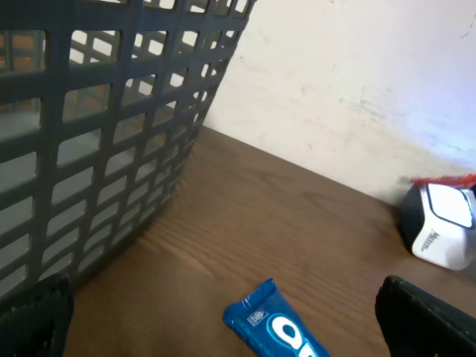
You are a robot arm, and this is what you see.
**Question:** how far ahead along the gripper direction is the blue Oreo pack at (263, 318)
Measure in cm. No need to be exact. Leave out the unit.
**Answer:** 12

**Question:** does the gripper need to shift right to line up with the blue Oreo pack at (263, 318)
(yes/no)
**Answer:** Yes

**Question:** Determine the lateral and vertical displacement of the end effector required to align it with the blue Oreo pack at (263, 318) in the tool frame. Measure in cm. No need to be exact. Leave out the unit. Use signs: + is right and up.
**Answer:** (4, -15)

